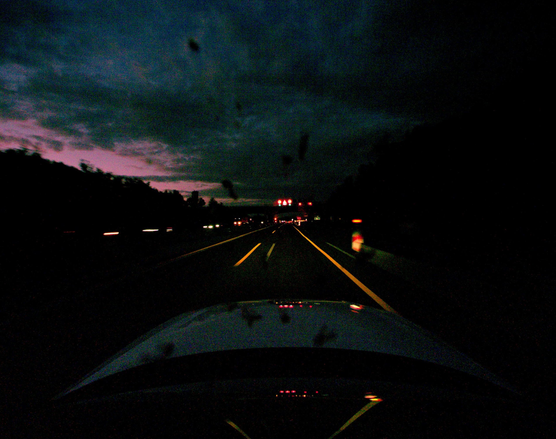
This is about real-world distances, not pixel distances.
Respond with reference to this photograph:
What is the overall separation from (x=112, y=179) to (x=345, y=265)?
2512 inches

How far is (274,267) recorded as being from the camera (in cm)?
693

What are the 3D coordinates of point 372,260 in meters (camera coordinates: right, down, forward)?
(3.13, 1.33, 6.97)

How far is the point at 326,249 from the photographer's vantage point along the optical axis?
10553 mm

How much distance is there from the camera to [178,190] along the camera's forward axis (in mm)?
79458

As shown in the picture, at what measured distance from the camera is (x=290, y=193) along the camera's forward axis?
2977 inches

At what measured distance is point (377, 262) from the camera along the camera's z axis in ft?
21.6

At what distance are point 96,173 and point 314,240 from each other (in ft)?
183

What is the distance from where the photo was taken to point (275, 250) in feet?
34.8

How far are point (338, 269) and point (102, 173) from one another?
60245 millimetres

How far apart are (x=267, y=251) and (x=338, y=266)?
14.7 feet

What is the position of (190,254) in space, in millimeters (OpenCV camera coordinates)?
(-4031, 1602, 9925)

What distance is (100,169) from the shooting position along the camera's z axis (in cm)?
4908

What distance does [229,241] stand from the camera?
51.1 ft

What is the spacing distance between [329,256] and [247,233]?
1727 centimetres

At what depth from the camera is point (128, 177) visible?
50293mm

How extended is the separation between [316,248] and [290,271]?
515cm

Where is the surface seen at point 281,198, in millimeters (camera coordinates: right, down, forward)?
(1461, -7307, 75861)
